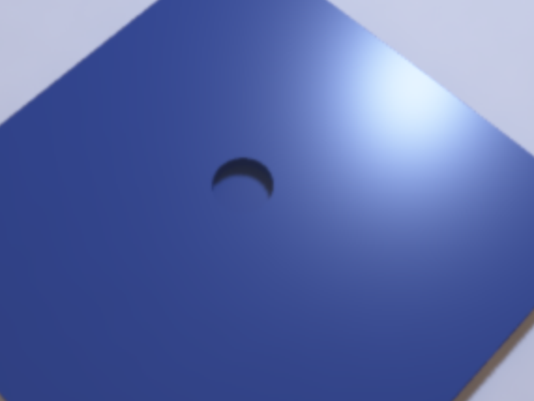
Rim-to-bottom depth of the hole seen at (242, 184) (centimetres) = 0.6
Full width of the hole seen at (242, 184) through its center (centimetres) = 2.1
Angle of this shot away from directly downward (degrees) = 26
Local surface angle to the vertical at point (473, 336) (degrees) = 90
